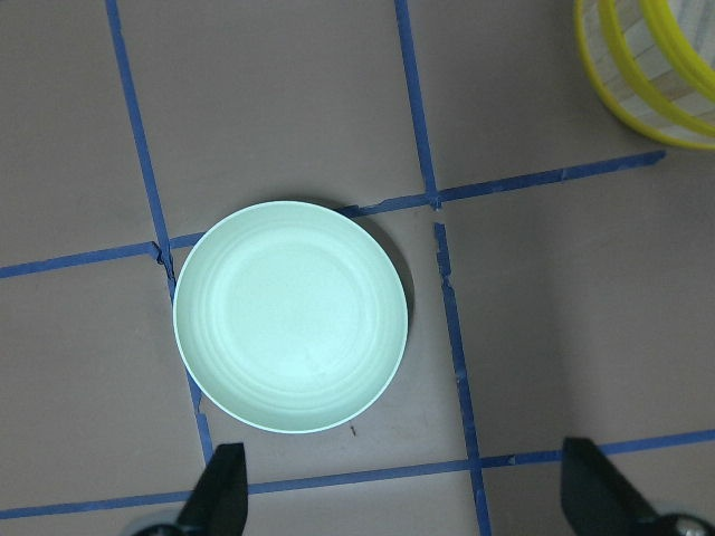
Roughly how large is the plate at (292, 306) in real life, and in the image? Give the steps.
Real size ≈ 19.9 cm
Opposite edges: (173, 317), (407, 317)
Size in the image = 407 - 173 = 234 px
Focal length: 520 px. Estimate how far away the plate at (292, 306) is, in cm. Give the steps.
Depth = focal length * real size / size in the image = 520 * 19.9 / 234 = 44.2 cm
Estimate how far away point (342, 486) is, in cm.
47.6
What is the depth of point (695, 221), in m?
0.417
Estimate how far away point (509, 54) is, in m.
0.415
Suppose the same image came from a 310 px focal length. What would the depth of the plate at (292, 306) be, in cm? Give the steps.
Depth = focal length * real size / size in the image = 310 * 19.9 / 234 = 26.4 cm
